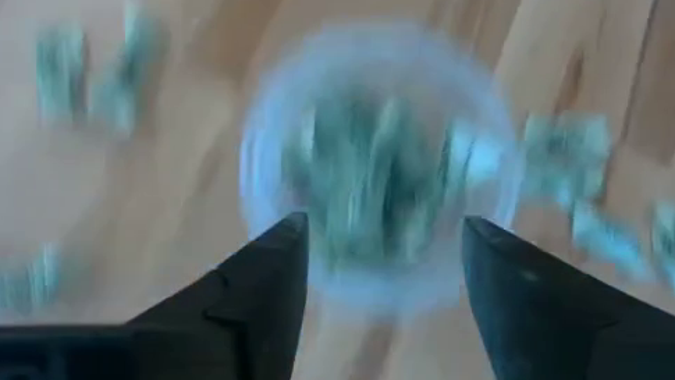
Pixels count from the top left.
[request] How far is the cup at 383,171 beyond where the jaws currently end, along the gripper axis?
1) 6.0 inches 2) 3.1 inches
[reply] 2) 3.1 inches
